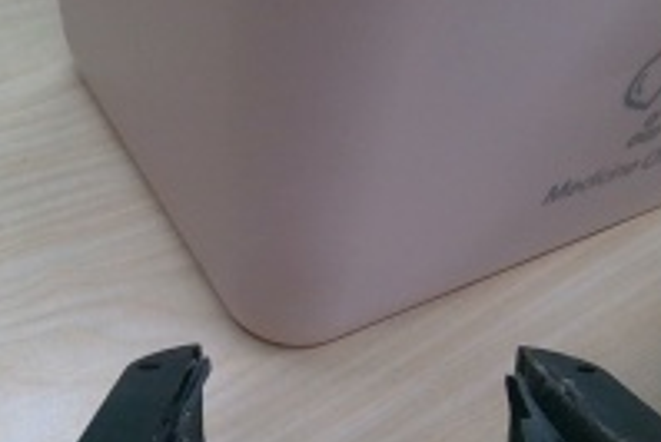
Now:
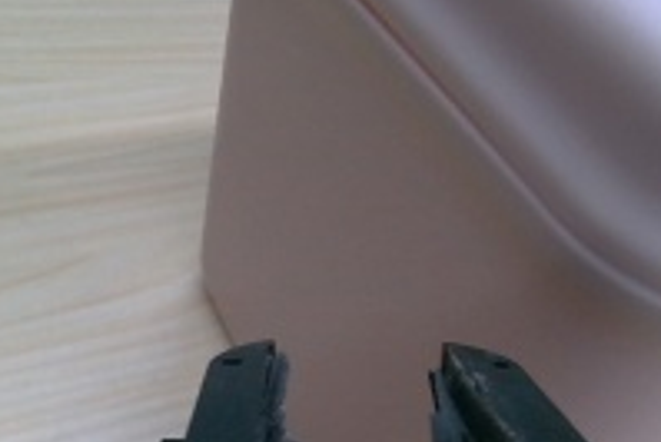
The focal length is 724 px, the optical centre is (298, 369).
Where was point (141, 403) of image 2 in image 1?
[11, 179]
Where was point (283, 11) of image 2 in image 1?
out of view
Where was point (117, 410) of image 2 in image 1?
out of view
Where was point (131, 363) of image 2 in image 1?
out of view
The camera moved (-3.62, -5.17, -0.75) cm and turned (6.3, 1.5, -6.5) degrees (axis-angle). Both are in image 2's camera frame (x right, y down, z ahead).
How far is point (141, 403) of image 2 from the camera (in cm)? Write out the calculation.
Match in image 1: (11, 179)
Lens distortion: small
Without the rotation = (11, 179) rotated by (-6.3, -1.5, 6.5) degrees = (15, 229)
Disparity in y = 229 − 403 = -174 px
Pixels from centre = 229 − 369 = -140 px
Depth = (focal length × move down − pixels from centre × move ahead) / disparity = (724 × (-5.17) − (-140) × (-0.75)) / (-174) = (-3743.08 − 105) / (-174) = -3848.08 / (-174) = 22.1 cm
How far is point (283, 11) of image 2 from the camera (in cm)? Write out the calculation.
Match in image 1: out of view, so can't triangulate
Estimated depth ≈ 16.5 cm
